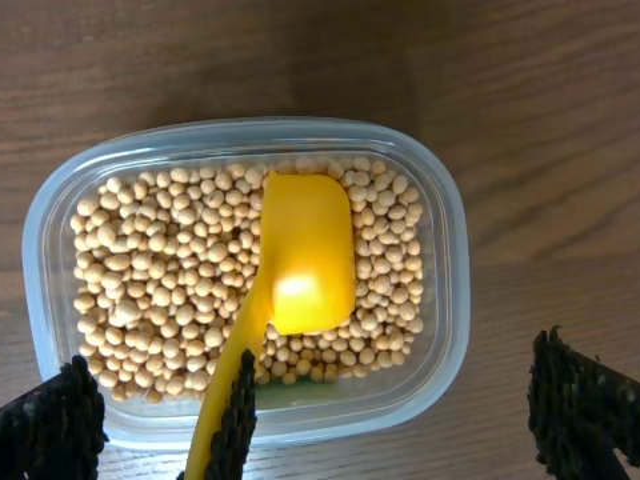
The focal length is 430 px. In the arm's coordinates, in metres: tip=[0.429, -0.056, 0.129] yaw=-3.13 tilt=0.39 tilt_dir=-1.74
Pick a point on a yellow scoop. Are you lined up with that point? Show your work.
Yellow scoop: pixel (302, 291)
Where the gripper would land: (290, 326)
Gap right in the image ≈ 0.004 m
Gap up in the image ≈ 0.014 m
Image right, in the arm's axes = (cos(yaw), sin(yaw)) = (cos(-3.13), sin(-3.13)) = (-1.000, -0.012)
Image up, in the arm's axes = (-sin(yaw), cos(yaw)) = (0.012, -1.000)
Move = gap right · image right + gap up · image up = 0.004 · (-1.000, -0.012) + 0.014 · (0.012, -1.000) = (-0.004, -0.014) m
Goal = tip + move = (0.429, -0.056) + (-0.004, -0.014) = (0.425, -0.070) m
Distance to move = √((-0.004)² + (-0.014)²) = 0.015 m
Lined up (within 0.02 m)? 0.015 < 0.02, so yes
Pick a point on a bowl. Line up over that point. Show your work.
Bowl: pixel (311, 412)
Where the gripper would land: (290, 326)
Gap right in the image ≈ 0.009 m
Gap up in the image ≈ -0.036 m
Image right, in the arm's axes = (cos(yaw), sin(yaw)) = (cos(-3.13), sin(-3.13)) = (-1.000, -0.012)
Image up, in the arm's axes = (-sin(yaw), cos(yaw)) = (0.012, -1.000)
Move = gap right · image right + gap up · image up = 0.009 · (-1.000, -0.012) + (-0.036) · (0.012, -1.000) = (-0.009, 0.036) m
Goal = tip + move = (0.429, -0.056) + (-0.009, 0.036) = (0.420, -0.020) m
Distance to move = √((-0.009)² + 0.036²) = 0.037 m
Lined up already (within 0.02 m)? 0.037 ≥ 0.02, so no
